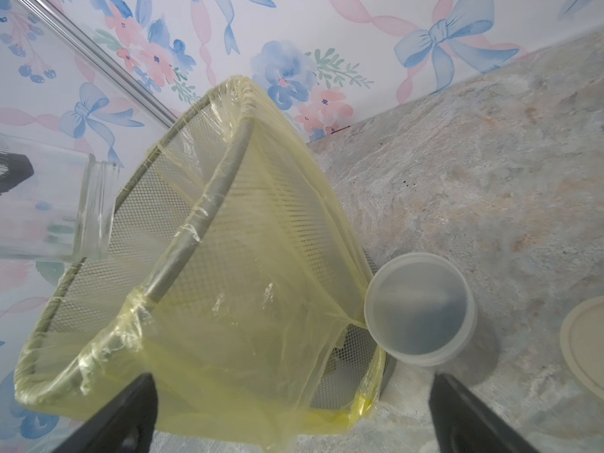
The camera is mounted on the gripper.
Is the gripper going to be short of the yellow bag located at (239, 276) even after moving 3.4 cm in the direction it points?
yes
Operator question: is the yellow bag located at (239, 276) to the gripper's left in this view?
yes
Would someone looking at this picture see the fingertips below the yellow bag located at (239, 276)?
yes
